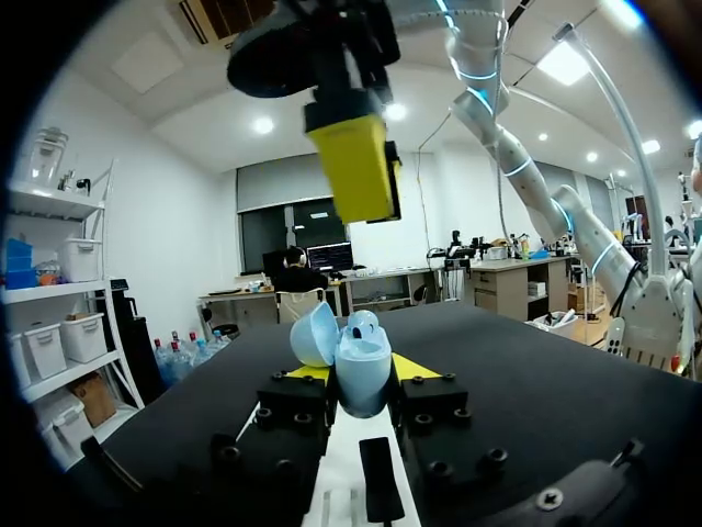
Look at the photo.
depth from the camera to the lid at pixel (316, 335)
9.8cm or so.
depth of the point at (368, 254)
292.5cm or so.
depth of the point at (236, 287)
283.2cm or so.
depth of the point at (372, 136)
7.0cm or so.
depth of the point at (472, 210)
276.7cm or so.
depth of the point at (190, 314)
195.1cm or so.
